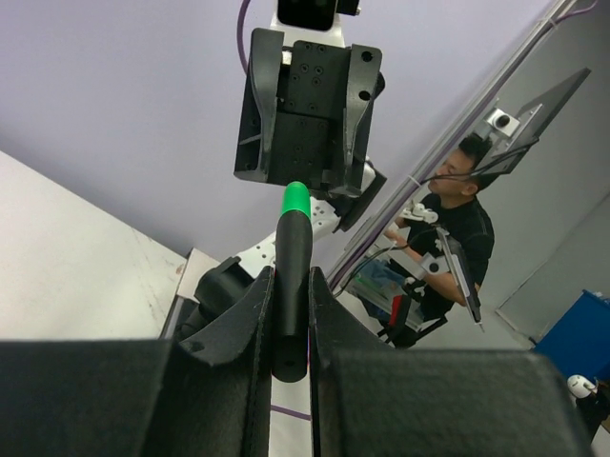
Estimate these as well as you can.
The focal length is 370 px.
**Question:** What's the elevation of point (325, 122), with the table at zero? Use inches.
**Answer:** 15.0

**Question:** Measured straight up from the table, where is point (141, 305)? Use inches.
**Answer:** 0.0

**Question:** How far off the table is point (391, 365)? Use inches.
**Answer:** 14.3

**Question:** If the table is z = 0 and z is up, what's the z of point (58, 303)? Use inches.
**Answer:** 0.0

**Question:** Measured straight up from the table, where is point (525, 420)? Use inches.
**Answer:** 14.4

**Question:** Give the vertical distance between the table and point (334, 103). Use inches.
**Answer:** 15.6

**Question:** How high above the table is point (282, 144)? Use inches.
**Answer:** 13.9

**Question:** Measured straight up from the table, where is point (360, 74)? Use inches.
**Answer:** 16.5

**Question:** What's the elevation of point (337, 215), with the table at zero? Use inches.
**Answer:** 11.1

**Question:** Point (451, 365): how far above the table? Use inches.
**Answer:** 14.4

